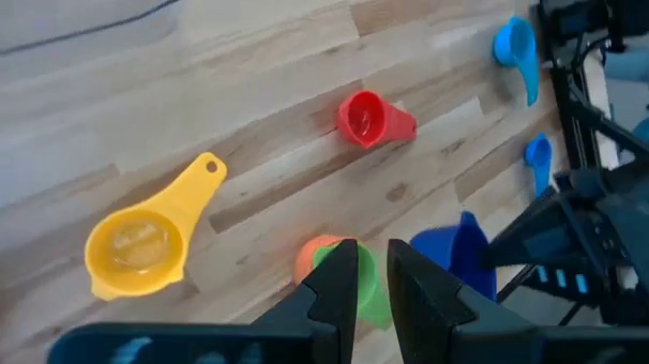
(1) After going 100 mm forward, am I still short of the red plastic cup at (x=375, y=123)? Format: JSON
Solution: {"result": true}
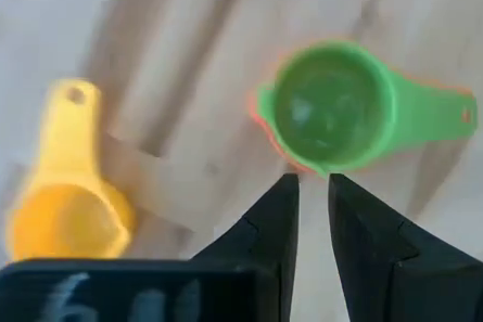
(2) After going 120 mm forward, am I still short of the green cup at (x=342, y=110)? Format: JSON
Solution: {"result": true}
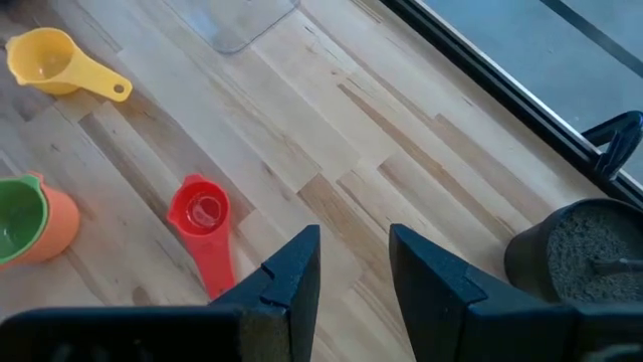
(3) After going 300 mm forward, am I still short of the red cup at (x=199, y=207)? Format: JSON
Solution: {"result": false}
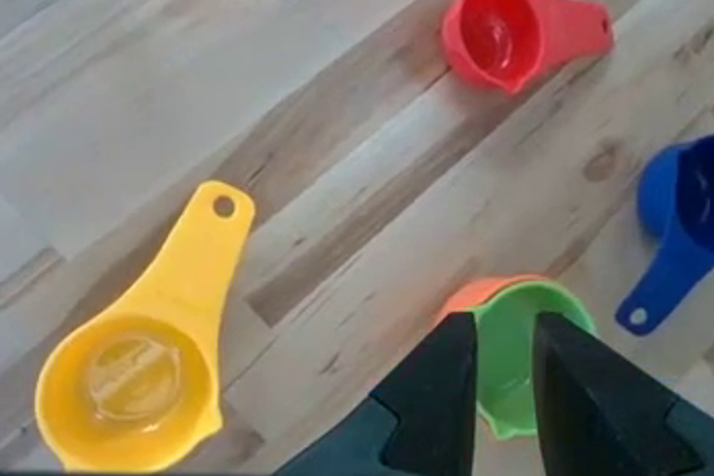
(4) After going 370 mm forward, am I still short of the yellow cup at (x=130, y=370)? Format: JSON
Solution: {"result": false}
